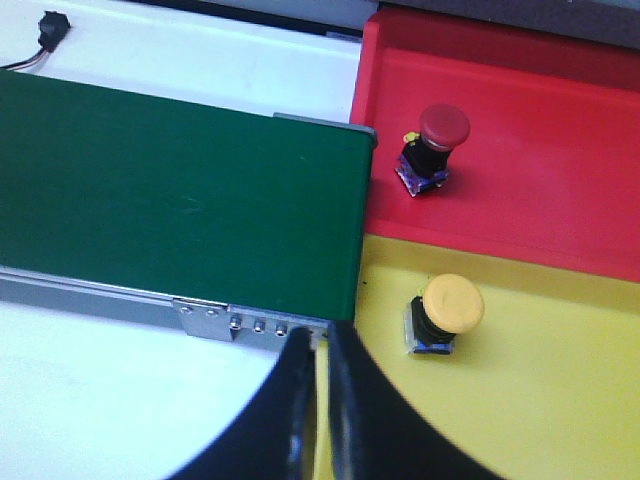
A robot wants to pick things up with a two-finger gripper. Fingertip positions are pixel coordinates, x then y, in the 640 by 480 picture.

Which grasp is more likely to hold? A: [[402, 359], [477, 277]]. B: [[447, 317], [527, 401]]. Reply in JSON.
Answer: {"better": "A", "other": "finger_hits_object"}

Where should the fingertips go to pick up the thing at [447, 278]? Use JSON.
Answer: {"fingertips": [[407, 285], [476, 349]]}

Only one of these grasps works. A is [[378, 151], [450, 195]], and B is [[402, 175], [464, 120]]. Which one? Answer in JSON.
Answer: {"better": "B", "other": "slips"}

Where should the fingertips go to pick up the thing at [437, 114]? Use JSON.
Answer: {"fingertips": [[400, 131], [471, 159]]}

